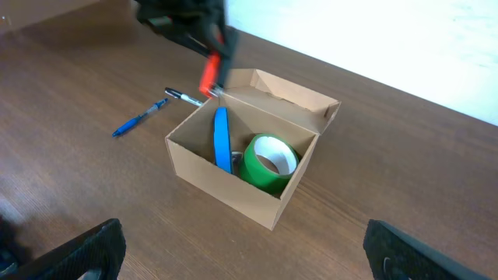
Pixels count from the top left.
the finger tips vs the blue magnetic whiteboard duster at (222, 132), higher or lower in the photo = lower
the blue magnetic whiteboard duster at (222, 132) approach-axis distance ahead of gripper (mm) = 301
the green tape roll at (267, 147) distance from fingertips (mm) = 351
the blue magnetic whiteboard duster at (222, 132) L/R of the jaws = left
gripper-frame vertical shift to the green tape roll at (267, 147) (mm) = 126 down
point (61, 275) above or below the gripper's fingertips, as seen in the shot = below
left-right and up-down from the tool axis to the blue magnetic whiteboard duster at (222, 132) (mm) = 41 left; 88 down
